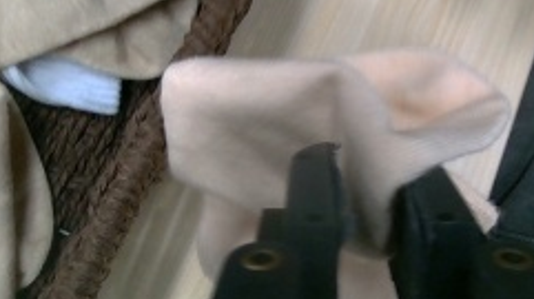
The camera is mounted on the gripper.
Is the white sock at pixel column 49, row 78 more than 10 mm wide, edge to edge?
Yes.
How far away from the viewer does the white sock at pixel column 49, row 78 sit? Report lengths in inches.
About 8.0 in.
